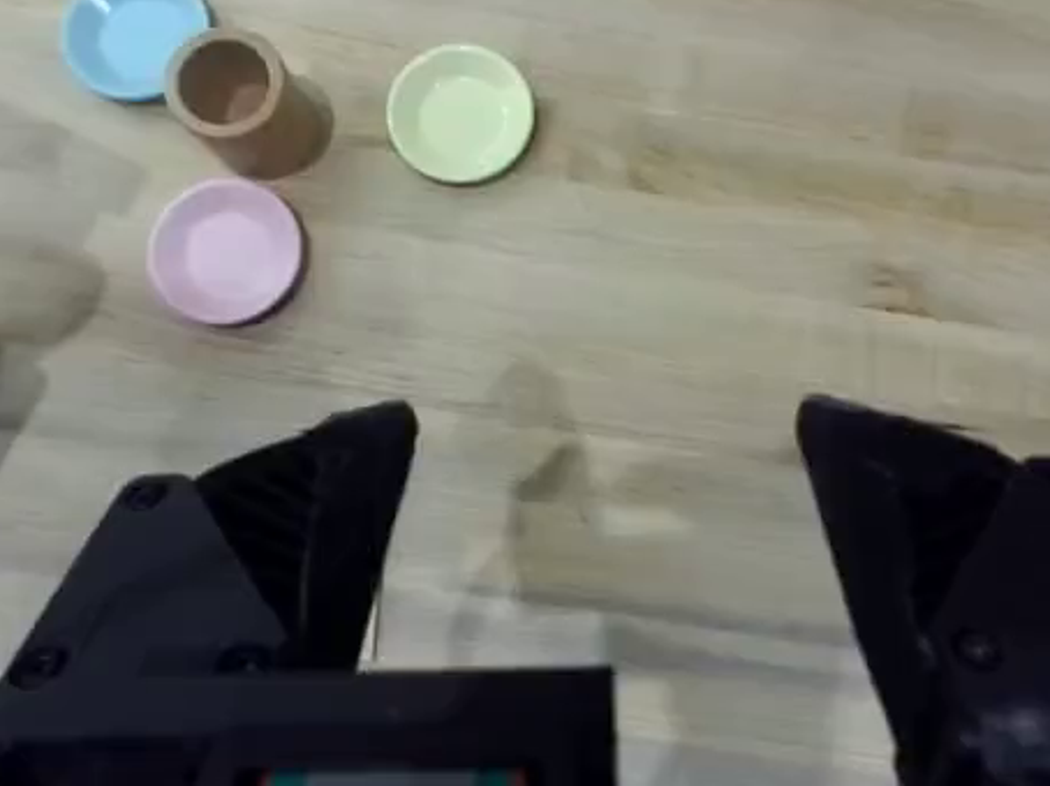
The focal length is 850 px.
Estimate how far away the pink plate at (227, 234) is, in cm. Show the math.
Physical size ≈ 8.0 cm
Edges: (149, 251), (301, 251)
Size in the image = 301 - 149 = 152 px
Distance from the camera = focal length × physical size / size in the image = 850 × 8.0 / 152 = 44.7 cm
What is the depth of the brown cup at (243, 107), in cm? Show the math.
Physical size ≈ 5.3 cm
Edges: (207, 144), (284, 67)
Size in the image = √((284 - 207)² + (144 - 67)²) = 109 px
Distance from the camera = focal length × physical size / size in the image = 850 × 5.3 / 109 = 41.3 cm
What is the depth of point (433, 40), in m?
0.48
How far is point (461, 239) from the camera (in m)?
0.46
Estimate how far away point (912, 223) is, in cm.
46.9
